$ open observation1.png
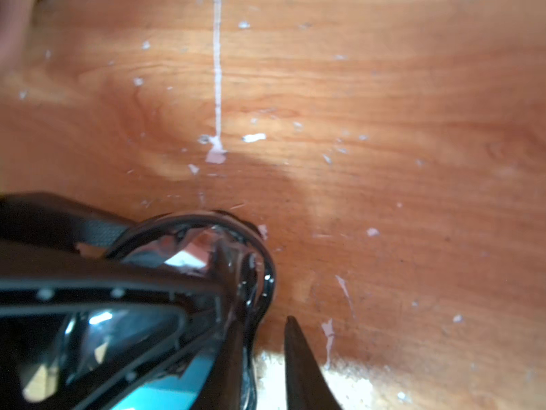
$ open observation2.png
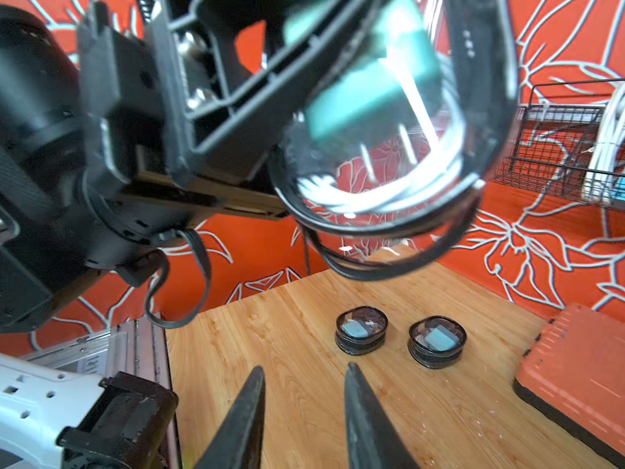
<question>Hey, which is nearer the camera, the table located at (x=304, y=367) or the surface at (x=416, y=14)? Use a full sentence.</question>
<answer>Measured from the camera, the closer of the table located at (x=304, y=367) and the surface at (x=416, y=14) is the surface at (x=416, y=14).</answer>
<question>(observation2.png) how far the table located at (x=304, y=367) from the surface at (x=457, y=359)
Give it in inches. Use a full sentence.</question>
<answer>Measured point to point, the table located at (x=304, y=367) and the surface at (x=457, y=359) are 10.7 inches apart.</answer>
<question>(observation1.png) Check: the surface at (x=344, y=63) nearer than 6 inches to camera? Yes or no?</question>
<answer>Yes</answer>
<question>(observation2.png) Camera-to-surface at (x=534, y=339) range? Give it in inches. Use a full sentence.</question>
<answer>The camera is separated from the surface at (x=534, y=339) by 21.0 inches.</answer>
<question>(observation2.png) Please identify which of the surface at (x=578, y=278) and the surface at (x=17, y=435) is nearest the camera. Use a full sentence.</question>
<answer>Out of the surface at (x=578, y=278) and the surface at (x=17, y=435), closest to the camera is the surface at (x=17, y=435).</answer>
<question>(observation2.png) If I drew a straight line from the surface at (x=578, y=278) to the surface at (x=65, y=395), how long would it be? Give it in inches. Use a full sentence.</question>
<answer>As the crow flies, the surface at (x=578, y=278) to the surface at (x=65, y=395) is 32.9 inches.</answer>
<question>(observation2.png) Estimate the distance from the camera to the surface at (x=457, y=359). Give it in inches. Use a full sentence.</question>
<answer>The surface at (x=457, y=359) is at a depth of 18.8 inches.</answer>
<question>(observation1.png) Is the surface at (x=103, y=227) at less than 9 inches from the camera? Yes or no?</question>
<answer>Yes</answer>
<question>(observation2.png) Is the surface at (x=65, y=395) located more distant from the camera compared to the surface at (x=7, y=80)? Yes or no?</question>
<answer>Yes</answer>
